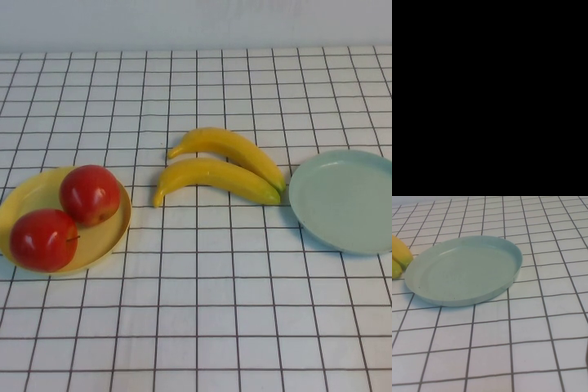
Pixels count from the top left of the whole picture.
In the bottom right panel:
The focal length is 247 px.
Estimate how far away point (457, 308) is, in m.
0.37
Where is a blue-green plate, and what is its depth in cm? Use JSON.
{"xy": [465, 269], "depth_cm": 44.3}
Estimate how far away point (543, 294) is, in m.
0.38
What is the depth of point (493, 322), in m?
0.34
